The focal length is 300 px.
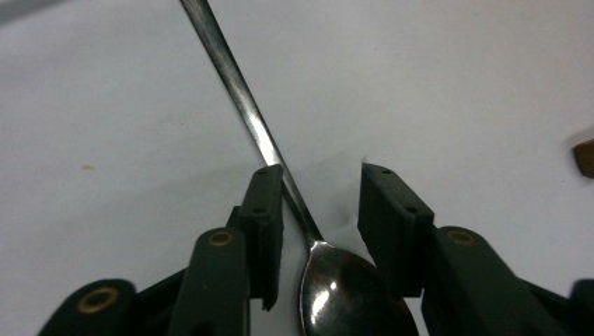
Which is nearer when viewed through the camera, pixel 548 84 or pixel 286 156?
pixel 286 156

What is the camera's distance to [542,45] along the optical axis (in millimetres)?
143

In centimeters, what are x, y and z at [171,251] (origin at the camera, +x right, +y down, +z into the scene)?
(-4.2, 2.9, 10.3)

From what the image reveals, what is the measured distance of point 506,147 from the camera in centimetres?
13.1

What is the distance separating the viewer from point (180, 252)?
10.3 centimetres

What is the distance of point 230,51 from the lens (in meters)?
0.118

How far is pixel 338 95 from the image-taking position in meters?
0.122

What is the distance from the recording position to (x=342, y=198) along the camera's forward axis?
4.54 inches

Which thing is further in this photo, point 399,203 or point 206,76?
point 206,76

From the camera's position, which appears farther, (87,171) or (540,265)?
(540,265)

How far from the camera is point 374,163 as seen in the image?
0.120 metres

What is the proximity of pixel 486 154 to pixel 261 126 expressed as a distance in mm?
96

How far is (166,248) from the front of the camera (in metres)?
0.103

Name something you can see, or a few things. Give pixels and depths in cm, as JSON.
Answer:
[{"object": "spoon", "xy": [262, 136], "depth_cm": 11.4}]

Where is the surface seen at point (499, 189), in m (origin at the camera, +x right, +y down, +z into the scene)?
(0.086, 0.009, 0.127)

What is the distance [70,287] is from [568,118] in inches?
8.31

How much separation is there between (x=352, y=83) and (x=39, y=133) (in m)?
0.114

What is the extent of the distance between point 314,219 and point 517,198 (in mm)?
89
